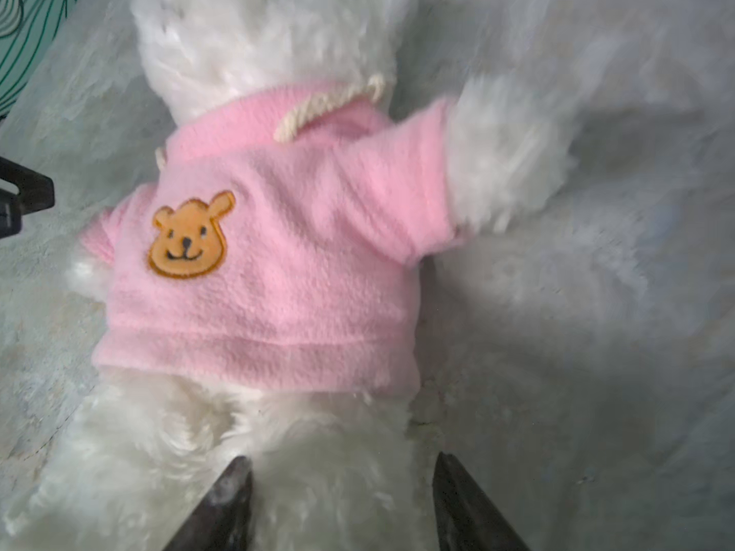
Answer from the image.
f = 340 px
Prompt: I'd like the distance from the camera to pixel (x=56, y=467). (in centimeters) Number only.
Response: 10.9

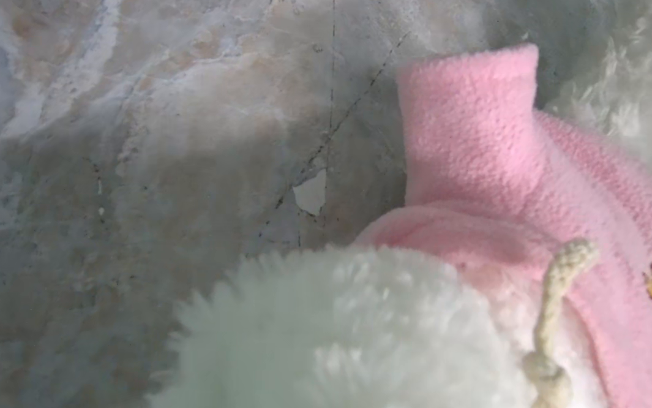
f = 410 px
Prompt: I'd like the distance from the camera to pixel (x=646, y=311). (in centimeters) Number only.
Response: 11.6

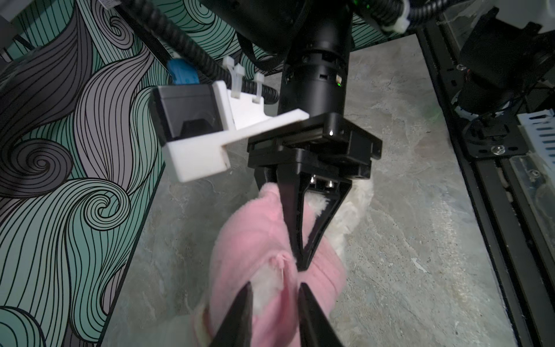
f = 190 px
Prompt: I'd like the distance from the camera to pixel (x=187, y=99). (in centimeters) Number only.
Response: 9.9

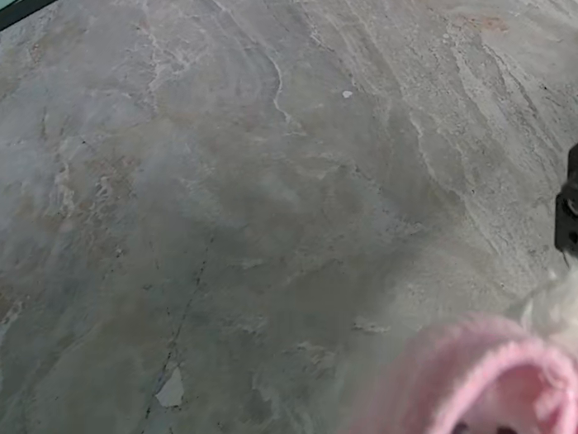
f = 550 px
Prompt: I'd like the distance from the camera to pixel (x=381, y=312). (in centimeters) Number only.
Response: 40.2

